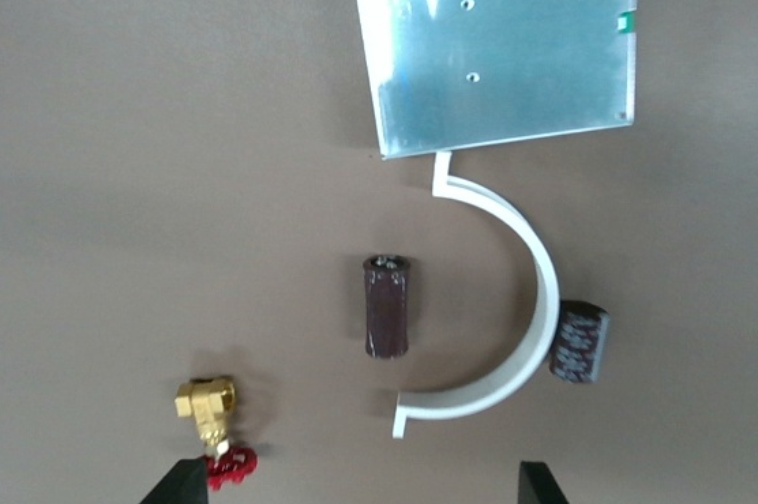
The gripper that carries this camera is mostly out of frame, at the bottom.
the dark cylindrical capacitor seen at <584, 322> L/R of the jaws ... right
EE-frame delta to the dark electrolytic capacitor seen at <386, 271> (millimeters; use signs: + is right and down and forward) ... (+5, -60, +160)
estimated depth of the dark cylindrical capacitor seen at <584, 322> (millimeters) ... 325
